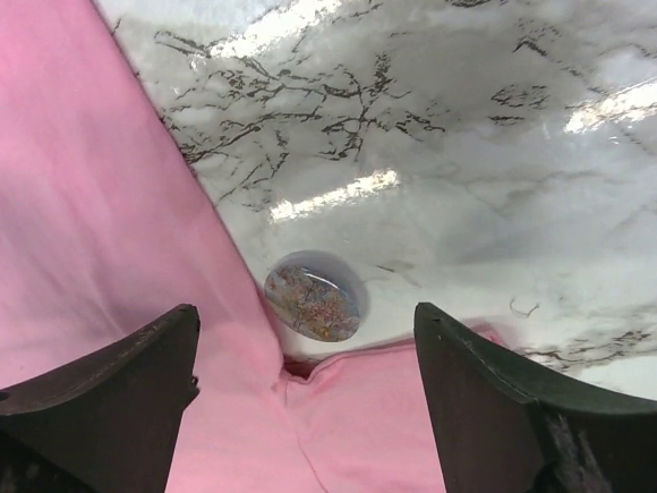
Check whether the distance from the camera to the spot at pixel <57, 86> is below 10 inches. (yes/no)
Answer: yes
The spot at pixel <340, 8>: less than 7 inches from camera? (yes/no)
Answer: yes
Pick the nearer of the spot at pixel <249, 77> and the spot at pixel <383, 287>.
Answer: the spot at pixel <249, 77>
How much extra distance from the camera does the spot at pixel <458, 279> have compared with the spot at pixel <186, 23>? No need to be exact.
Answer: 1 inch
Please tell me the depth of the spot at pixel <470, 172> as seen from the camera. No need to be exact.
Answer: 6 inches
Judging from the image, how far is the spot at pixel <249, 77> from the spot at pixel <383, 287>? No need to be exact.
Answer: 4 inches
